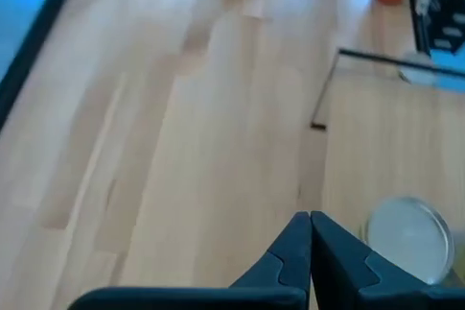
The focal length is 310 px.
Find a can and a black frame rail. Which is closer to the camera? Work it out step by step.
Can: pixel (405, 231), depth ≈ 23.9 cm
Black frame rail: pixel (377, 58), depth ≈ 39.0 cm
Compare the depths: 23.9 < 39.0
Closer to the camera: can
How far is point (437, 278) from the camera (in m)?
0.23
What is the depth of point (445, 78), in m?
0.41
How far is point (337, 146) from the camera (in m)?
0.37
